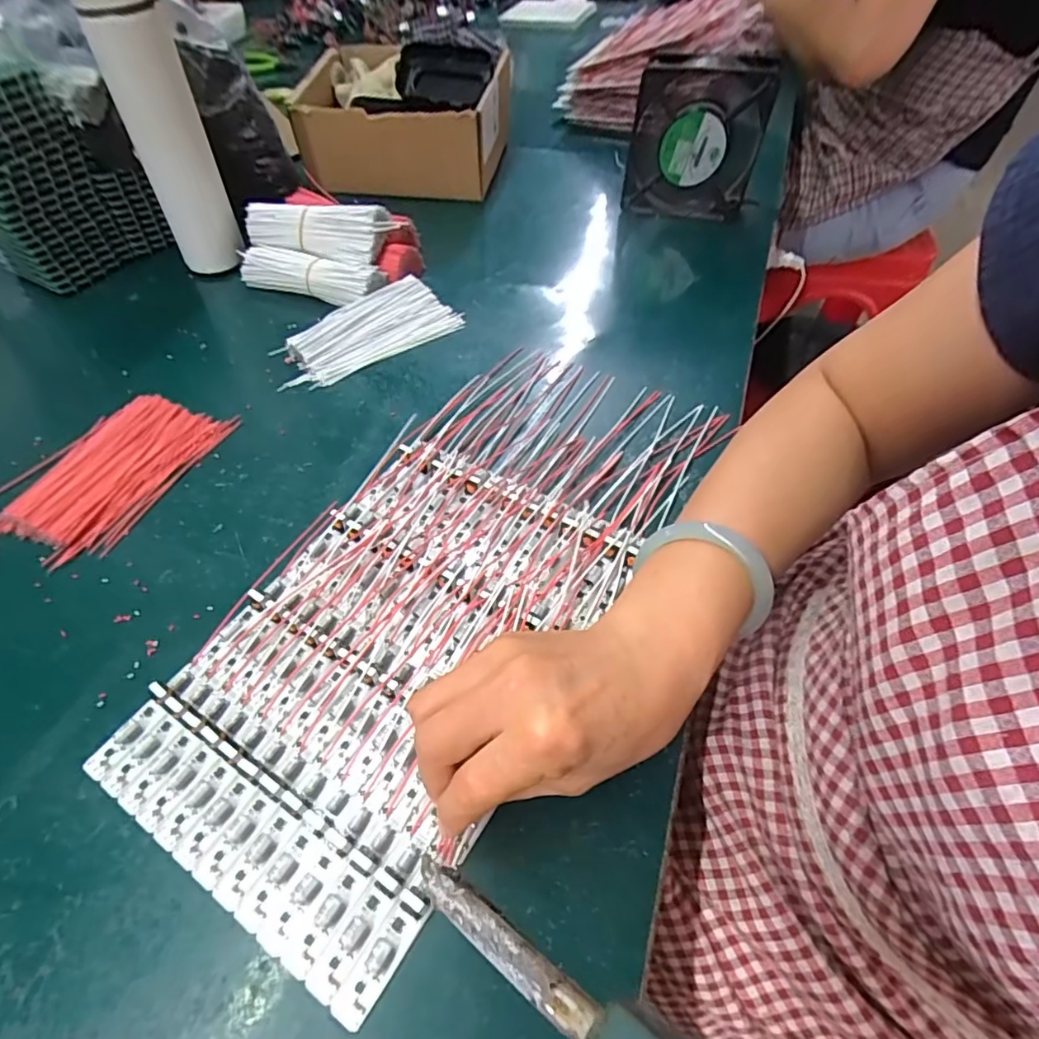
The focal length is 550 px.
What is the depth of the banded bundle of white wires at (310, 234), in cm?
52.6
